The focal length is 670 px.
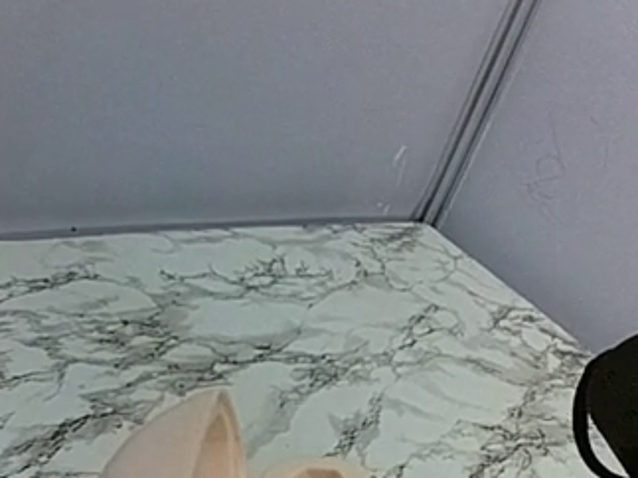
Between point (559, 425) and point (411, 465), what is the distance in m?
0.202

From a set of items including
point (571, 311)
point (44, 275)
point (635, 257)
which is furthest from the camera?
point (571, 311)

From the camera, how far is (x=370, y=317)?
65.6 cm

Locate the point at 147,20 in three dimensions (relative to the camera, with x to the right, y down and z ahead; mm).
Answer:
(-153, -200, 571)

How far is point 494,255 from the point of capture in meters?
0.938

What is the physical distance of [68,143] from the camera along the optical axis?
1.918 ft

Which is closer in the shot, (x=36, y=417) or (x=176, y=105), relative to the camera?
(x=36, y=417)

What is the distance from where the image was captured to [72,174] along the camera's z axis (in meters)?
0.605

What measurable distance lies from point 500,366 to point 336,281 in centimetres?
19.2

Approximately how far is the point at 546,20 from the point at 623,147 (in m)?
0.209

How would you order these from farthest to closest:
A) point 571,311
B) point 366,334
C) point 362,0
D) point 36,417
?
point 571,311 > point 362,0 > point 366,334 > point 36,417

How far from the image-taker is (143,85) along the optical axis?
605 millimetres

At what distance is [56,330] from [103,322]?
0.041 metres

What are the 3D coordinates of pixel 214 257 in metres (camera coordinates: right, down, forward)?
(-0.103, 0.018, 0.652)

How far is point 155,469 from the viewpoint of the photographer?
0.083 m

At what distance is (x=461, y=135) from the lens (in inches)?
37.29

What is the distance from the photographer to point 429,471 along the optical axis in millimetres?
476

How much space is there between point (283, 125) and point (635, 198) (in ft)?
1.460

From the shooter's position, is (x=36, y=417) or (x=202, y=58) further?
(x=202, y=58)

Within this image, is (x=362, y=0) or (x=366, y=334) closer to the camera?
(x=366, y=334)

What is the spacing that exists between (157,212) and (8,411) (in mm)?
340

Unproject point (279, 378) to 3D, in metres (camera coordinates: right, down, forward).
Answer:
(-0.031, 0.109, 0.517)

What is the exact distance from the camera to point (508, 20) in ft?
2.864
